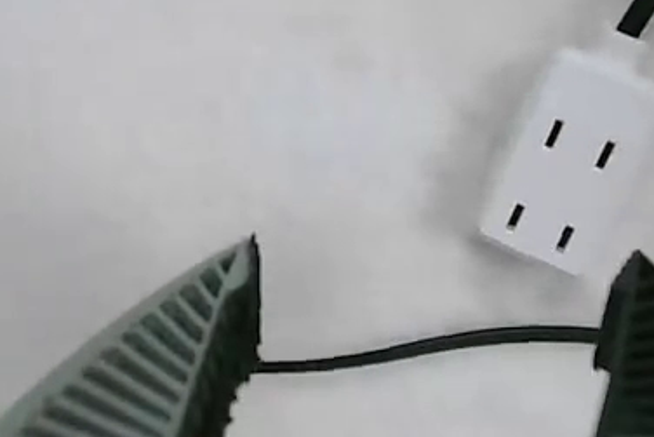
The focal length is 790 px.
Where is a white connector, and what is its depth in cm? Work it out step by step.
Pixel: (543, 183)
Endpoints: (536, 258), (625, 35)
Span in pixels = √((625 - 536)² + (258 - 35)²) = 240 px
Actual span ≈ 5.2 cm
Distance = focal length · actual span / span in pixels = 790 · 5.2 / 240 = 17.1 cm
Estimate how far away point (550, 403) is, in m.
0.191
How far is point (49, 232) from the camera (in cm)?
20.8
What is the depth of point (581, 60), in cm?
16.6
